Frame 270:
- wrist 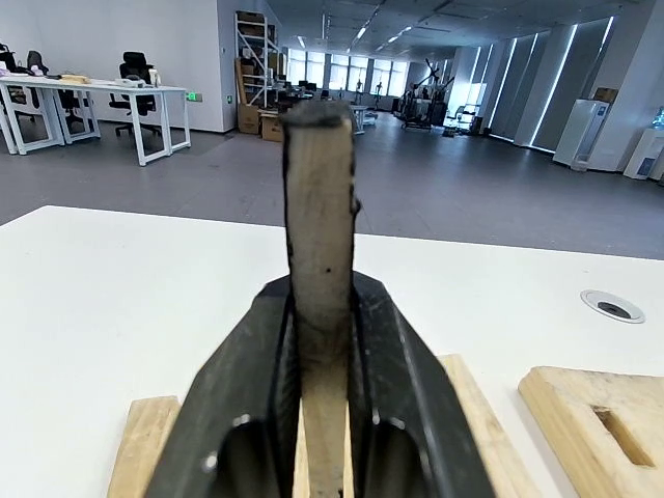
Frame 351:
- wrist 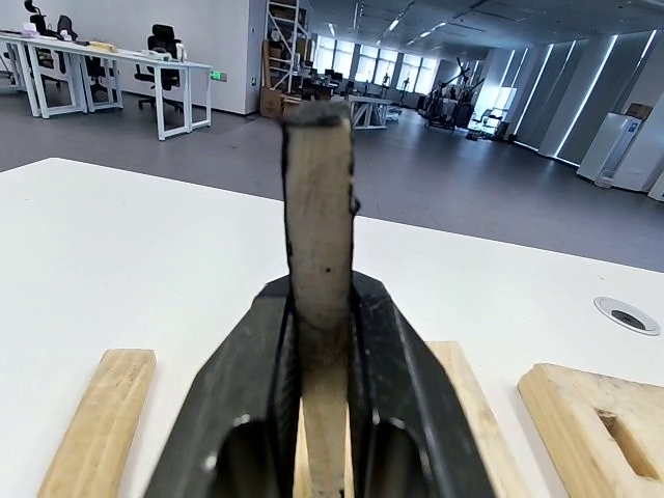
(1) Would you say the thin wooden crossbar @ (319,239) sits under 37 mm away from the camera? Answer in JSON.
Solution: {"result": false}
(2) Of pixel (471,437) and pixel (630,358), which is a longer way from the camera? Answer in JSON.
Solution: {"result": "pixel (630,358)"}
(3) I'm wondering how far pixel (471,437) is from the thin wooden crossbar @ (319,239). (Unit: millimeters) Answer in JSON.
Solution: {"result_mm": 44}
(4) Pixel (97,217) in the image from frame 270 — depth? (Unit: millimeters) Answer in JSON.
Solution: {"result_mm": 407}
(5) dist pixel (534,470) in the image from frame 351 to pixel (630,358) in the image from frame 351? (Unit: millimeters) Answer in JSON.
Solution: {"result_mm": 177}
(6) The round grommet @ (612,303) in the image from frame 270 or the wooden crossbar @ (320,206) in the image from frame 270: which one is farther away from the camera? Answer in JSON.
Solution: {"result": "round grommet"}
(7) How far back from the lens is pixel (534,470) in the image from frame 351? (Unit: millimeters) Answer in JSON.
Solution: {"result_mm": 161}
